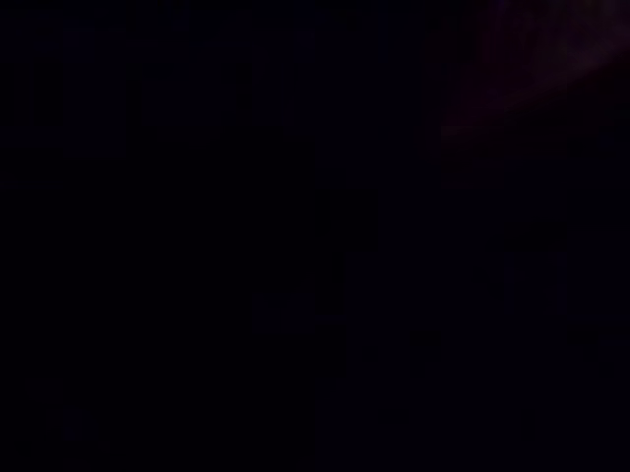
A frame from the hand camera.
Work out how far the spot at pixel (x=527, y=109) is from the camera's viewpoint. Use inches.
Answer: 2.0 inches
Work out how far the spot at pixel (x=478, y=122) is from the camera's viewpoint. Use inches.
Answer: 2.1 inches
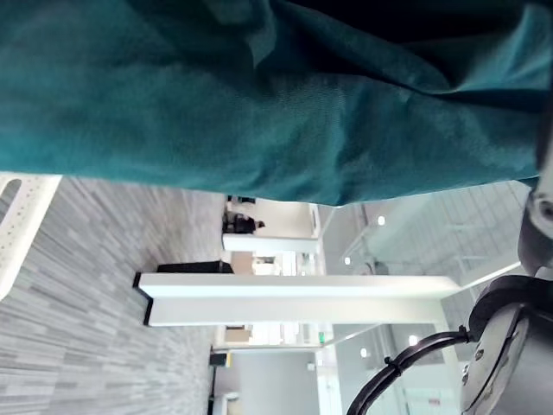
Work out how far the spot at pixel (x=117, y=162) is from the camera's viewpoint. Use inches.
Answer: 3.9 inches
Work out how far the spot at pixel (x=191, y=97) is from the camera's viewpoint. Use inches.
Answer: 3.5 inches
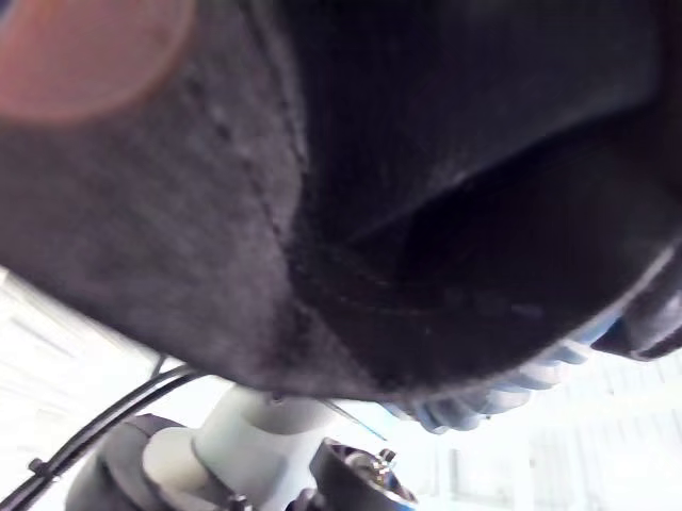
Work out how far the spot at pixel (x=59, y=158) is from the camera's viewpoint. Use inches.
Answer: 2.6 inches
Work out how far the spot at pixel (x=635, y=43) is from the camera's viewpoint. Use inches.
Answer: 2.5 inches
